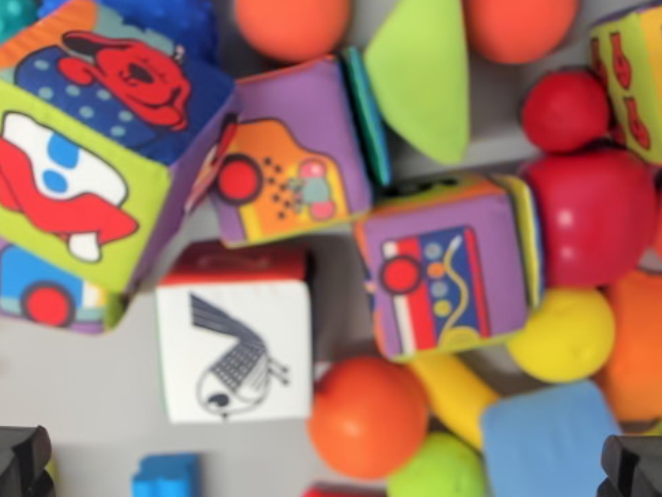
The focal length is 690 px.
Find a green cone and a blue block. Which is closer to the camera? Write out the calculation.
Green cone: at (423, 53), depth: about 32.5 cm
Blue block: at (550, 463), depth: about 38.5 cm
Comparison: 32.5 < 38.5
Closer: green cone
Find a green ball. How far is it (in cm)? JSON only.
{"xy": [441, 484], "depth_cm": 41.2}
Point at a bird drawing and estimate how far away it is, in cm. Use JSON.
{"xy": [232, 347], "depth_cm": 36.1}
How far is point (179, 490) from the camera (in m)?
0.43
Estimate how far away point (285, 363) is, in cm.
36.4
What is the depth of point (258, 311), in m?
0.36
